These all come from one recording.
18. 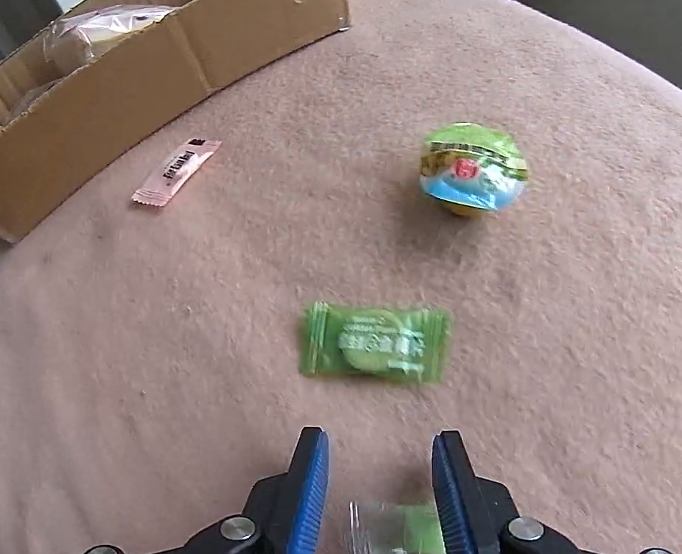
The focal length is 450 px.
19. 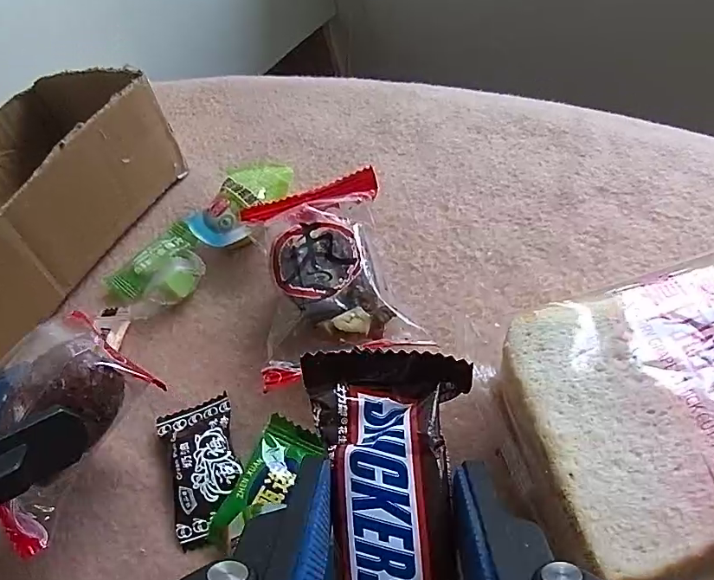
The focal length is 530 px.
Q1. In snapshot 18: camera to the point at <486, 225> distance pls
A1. 0.161 metres

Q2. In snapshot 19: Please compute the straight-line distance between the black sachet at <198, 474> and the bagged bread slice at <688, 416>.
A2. 0.140 metres

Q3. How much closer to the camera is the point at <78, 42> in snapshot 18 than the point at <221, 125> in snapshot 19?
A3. 0.092 metres

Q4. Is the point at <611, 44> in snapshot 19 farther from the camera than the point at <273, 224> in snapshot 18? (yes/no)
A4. Yes

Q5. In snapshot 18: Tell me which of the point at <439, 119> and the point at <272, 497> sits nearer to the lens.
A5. The point at <272, 497>

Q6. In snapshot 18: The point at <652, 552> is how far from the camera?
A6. 0.055 metres

